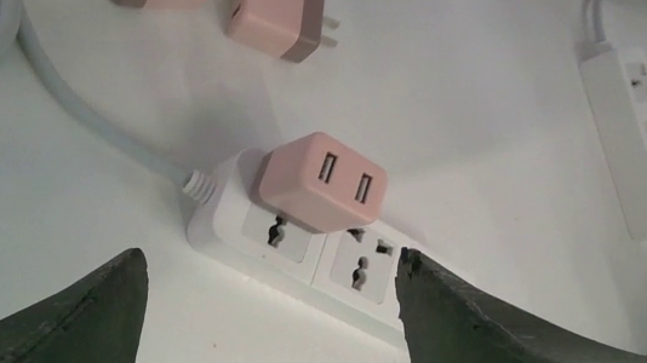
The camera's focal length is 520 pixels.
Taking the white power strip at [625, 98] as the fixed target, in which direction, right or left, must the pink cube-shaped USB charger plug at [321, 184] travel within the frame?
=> right
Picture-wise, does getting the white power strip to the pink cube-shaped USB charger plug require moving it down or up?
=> down
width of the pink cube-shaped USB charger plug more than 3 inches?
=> No.
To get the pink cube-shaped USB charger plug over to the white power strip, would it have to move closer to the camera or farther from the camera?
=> farther
